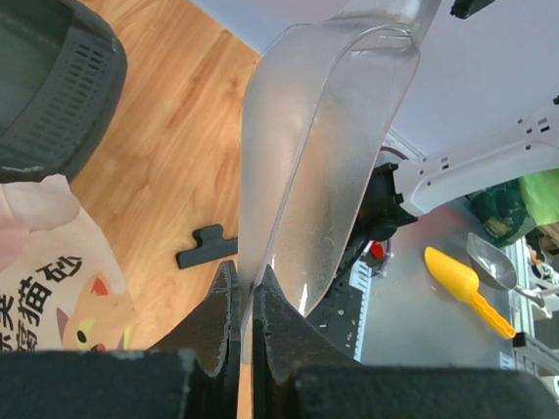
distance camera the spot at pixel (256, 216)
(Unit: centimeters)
12.5 cm

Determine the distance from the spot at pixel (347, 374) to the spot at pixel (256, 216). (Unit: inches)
3.7 in

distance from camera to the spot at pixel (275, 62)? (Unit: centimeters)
13.3 cm

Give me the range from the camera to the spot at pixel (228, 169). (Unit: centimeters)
61.0 cm

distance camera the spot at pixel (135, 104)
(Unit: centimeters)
55.9 cm

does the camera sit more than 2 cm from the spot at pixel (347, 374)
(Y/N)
Y

